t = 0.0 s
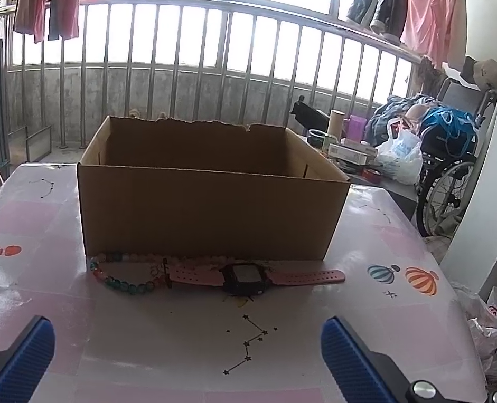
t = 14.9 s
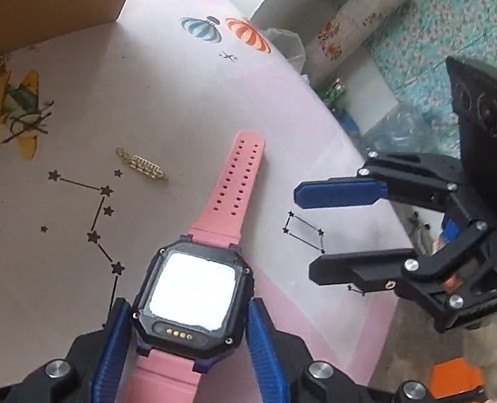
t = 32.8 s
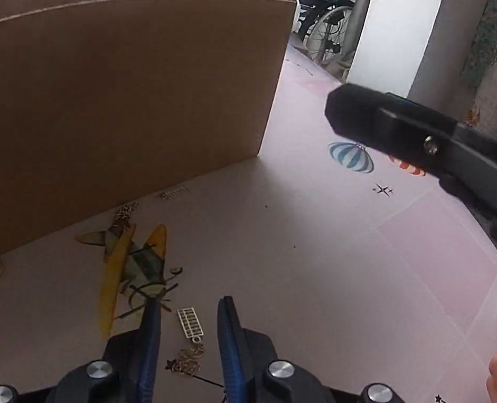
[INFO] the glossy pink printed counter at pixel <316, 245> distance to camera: 18.7 cm.
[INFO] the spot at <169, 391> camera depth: 11.0 cm.
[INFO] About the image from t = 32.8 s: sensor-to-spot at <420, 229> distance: 22.7 cm.
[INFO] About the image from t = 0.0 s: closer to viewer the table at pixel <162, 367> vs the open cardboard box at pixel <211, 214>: The table.
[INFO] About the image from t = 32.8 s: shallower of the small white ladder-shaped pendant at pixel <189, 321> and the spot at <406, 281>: The small white ladder-shaped pendant at pixel <189, 321>.
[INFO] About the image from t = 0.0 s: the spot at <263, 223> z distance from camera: 32.8 cm.
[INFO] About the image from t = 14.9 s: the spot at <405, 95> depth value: 157.8 cm.
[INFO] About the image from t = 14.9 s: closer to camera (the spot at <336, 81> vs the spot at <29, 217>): The spot at <29, 217>.
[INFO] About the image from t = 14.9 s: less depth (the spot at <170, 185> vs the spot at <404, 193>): The spot at <170, 185>.
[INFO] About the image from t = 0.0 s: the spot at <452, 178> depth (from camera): 132.9 cm.
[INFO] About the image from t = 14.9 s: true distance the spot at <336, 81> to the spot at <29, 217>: 184.7 cm.
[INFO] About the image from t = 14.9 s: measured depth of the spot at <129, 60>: 16.8 cm.
